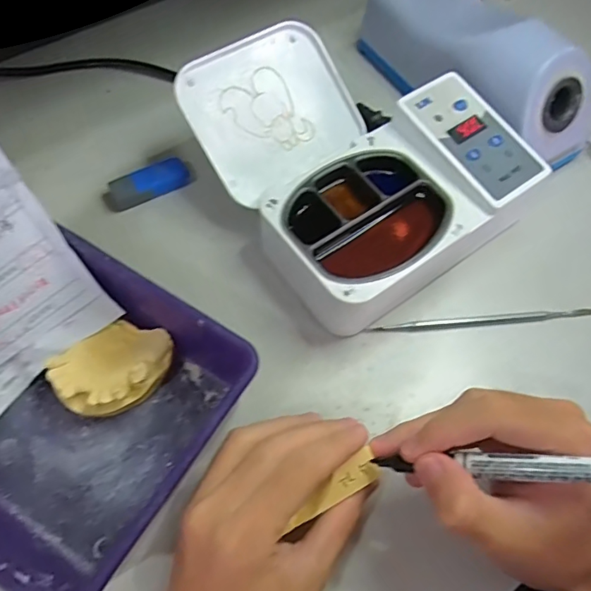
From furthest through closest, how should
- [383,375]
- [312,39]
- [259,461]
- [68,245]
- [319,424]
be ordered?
[312,39]
[383,375]
[68,245]
[319,424]
[259,461]

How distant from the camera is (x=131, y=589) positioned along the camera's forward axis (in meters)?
0.282

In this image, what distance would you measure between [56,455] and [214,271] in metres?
0.161

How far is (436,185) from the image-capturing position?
356 mm

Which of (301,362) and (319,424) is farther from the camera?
(301,362)

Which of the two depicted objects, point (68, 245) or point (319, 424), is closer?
point (319, 424)

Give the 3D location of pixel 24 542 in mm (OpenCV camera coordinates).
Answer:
(-141, 129, 264)

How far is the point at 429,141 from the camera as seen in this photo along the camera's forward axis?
36.1 cm

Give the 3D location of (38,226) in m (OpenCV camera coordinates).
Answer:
(-0.157, -0.042, 0.310)

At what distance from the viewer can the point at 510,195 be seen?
35.1cm

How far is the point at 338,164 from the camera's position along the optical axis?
361 millimetres

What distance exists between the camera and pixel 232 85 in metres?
0.374

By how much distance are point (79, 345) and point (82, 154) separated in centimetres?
19.1

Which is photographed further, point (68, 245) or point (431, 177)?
point (431, 177)

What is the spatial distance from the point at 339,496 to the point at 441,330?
148 millimetres

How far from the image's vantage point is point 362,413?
13.00 inches

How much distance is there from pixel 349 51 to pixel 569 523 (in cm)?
44.4

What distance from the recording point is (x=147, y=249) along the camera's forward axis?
1.286 feet

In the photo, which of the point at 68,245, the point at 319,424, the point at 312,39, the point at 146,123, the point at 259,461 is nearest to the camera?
the point at 259,461

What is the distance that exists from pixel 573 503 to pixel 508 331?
15.2 centimetres

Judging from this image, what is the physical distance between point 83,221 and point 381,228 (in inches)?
9.04

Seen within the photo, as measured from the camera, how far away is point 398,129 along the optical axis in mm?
381

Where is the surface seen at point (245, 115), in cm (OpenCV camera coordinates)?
(-3.7, -13.4, 37.6)
